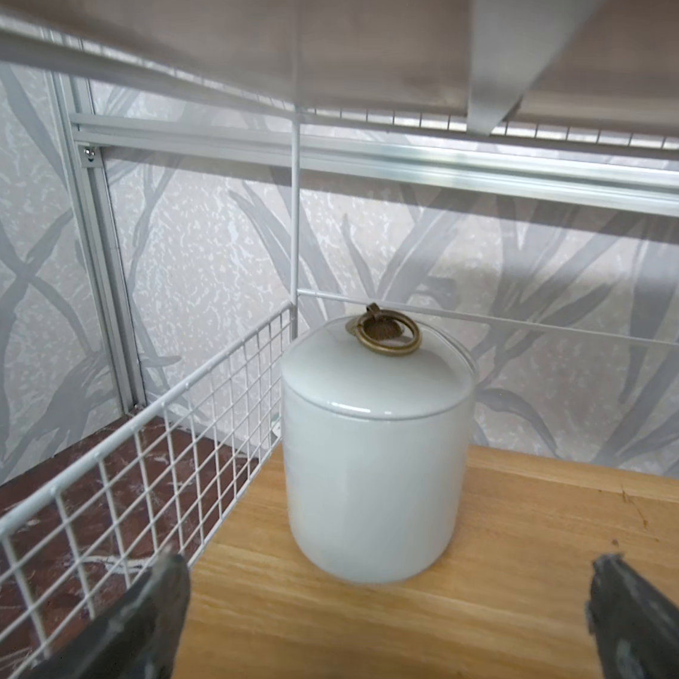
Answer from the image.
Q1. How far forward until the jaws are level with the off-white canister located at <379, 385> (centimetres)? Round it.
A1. 5

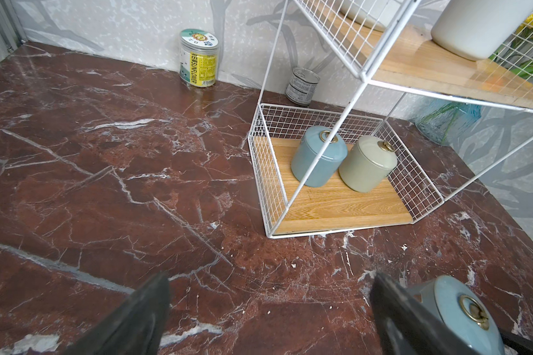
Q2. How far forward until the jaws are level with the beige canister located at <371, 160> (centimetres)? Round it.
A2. 26

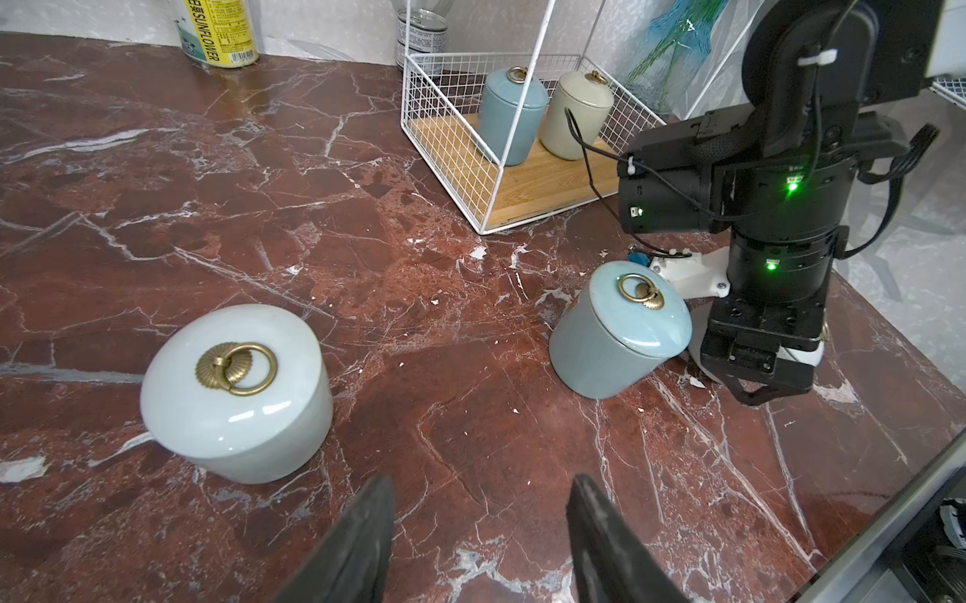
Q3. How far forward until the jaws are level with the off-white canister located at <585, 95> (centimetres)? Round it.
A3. 41

